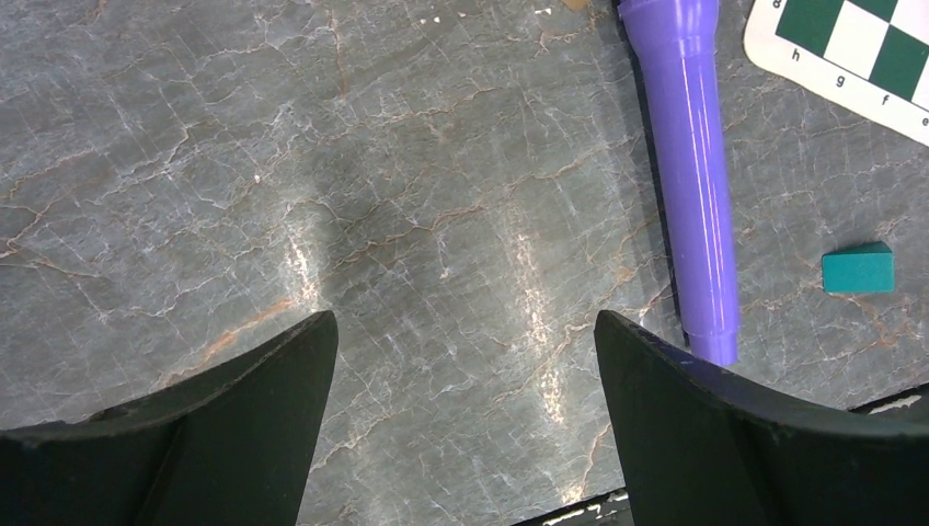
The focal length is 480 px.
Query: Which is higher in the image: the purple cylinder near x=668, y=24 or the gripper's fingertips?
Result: the purple cylinder near x=668, y=24
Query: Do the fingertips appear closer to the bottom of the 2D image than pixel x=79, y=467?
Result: no
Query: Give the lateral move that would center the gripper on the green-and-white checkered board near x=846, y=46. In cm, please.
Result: right by 23.4
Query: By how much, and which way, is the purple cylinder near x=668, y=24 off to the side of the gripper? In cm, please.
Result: right by 9.8
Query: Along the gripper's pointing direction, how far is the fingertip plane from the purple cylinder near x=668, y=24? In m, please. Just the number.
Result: 0.153
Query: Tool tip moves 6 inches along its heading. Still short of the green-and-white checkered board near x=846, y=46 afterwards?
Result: yes
